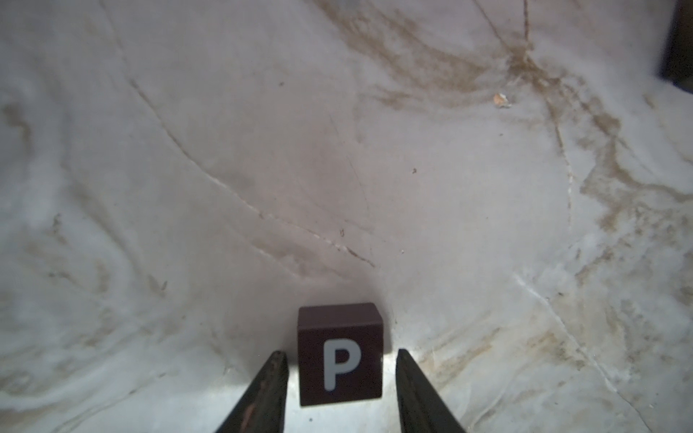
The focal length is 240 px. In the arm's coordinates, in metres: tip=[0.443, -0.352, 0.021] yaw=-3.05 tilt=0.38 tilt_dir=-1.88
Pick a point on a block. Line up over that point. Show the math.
Block: at (340, 331)
Spot straight below the gripper: (342, 361)
Error right in the image ≈ -0.002 m
Error up in the image ≈ 0.019 m
Image right, in the arm's axes = (cos(yaw), sin(yaw)) = (cos(-3.05), sin(-3.05)) = (-0.996, -0.091)
Image up, in the arm's axes = (-sin(yaw), cos(yaw)) = (0.091, -0.996)
Move = error right · image right + error up · image up = -0.002 · (-0.996, -0.091) + 0.019 · (0.091, -0.996) = (0.004, -0.019) m
New position = tip + move = (0.443, -0.352) + (0.004, -0.019) = (0.447, -0.371) m
Length of the move = √(0.004² + (-0.019)²) = 0.019 m
Lined up before the move (within 0.02 m)? 0.019 < 0.02, so yes
